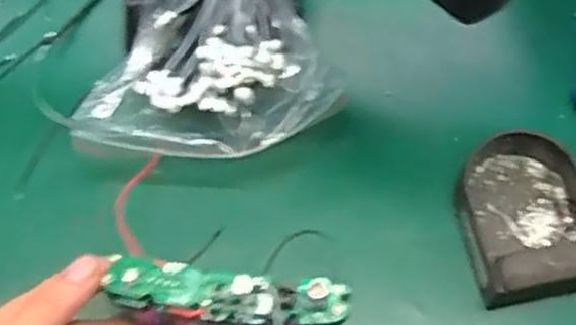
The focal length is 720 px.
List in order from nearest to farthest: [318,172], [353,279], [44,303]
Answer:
[44,303]
[353,279]
[318,172]

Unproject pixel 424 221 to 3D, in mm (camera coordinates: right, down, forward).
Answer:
(88, 38, 457)

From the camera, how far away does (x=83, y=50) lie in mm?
526

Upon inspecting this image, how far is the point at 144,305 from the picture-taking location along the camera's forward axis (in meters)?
0.35

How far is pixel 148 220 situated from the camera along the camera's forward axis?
0.45 meters

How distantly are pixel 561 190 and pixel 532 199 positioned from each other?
0.76 inches

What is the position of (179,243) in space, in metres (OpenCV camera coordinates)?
(-0.067, 0.050, 0.444)

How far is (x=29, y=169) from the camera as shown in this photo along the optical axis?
47.8 centimetres

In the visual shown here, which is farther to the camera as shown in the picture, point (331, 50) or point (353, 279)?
point (331, 50)

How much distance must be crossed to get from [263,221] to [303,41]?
4.52 inches

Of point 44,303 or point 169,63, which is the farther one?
point 169,63

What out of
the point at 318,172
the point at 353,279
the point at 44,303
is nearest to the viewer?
the point at 44,303

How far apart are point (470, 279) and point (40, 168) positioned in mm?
285

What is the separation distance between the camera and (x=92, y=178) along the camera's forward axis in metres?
0.48

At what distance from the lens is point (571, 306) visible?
42.3 cm

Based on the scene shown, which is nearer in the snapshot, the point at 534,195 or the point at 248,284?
the point at 248,284

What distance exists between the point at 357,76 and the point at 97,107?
181 mm

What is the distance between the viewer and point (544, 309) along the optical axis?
42.4cm

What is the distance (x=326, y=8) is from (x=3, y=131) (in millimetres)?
237

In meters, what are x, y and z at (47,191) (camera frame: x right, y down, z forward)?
(-0.154, 0.019, 0.472)

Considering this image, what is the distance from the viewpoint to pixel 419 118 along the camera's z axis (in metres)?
0.50

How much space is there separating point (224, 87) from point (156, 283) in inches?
5.32

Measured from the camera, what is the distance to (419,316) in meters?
0.42
